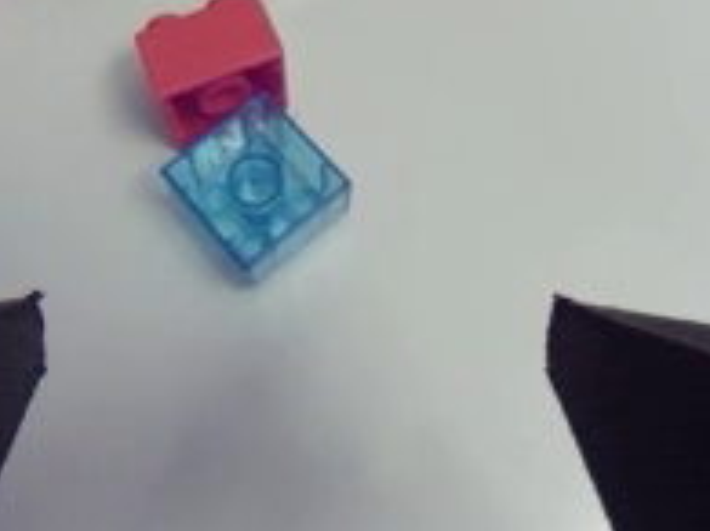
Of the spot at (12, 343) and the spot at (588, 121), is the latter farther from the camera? Yes
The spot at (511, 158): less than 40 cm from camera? Yes
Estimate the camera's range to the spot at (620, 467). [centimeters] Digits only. 9
